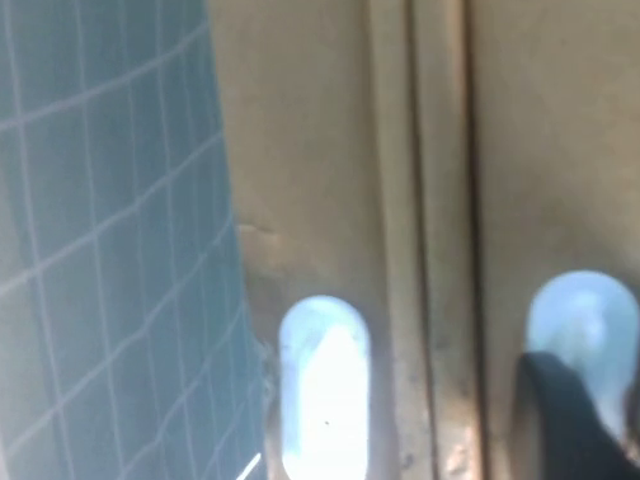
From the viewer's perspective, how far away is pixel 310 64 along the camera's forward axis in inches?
5.15

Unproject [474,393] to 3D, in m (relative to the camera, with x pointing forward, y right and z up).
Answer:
(0.136, 0.027, -0.027)

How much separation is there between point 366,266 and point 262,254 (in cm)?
2.0

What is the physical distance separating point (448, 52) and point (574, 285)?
1.68 inches

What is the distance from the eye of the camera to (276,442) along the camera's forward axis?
5.98 inches

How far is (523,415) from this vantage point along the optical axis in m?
0.12

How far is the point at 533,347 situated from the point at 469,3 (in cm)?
5.7

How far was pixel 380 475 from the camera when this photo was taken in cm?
14.8

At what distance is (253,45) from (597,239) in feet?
0.22

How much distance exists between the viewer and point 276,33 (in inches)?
5.18

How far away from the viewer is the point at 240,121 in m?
0.14

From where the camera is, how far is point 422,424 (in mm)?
140

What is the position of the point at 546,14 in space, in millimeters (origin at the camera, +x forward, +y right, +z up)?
(118, 34, 34)

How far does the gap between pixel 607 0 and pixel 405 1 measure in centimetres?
3.0

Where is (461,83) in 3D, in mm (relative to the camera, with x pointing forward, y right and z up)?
(124, 23, 25)

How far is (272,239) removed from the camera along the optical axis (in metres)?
0.14

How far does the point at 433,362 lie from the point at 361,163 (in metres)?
0.04

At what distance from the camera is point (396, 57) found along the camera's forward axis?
0.409 feet
